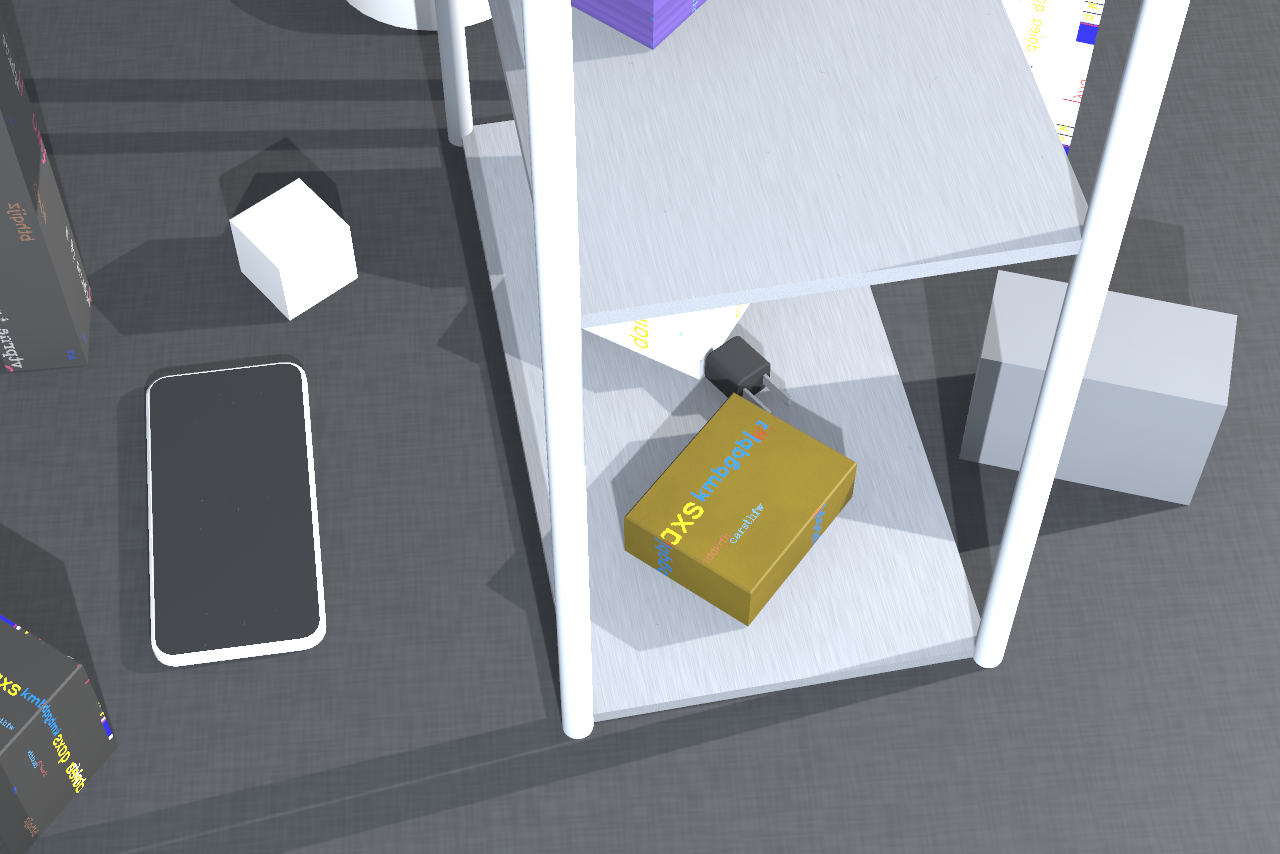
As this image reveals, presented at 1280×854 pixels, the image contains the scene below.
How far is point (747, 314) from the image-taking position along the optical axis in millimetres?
1031

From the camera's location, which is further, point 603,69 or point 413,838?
point 413,838

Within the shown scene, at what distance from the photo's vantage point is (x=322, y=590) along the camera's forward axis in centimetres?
94.1

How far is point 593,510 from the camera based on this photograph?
965 millimetres

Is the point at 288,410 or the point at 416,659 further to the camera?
the point at 288,410

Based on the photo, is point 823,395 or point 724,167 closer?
point 724,167

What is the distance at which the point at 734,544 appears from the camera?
3.021ft

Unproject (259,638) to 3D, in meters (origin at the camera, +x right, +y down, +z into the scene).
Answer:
(-0.165, 0.092, 0.924)

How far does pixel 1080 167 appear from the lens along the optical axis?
43.22 inches

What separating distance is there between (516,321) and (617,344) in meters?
0.051

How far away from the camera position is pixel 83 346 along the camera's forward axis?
1.014 meters

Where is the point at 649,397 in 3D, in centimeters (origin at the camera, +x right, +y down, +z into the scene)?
(0.4, -1.4, 100.2)

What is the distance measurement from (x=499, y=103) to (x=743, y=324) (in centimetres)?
19.7

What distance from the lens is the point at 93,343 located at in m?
1.029

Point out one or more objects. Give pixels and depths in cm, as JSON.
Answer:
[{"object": "plug", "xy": [742, 372], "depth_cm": 98.7}, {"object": "box", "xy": [739, 508], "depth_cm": 93.2}]

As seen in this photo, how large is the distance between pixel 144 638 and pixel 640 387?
0.834 ft

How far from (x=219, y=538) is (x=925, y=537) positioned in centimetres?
31.6

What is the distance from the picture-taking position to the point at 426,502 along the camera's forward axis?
97.6cm
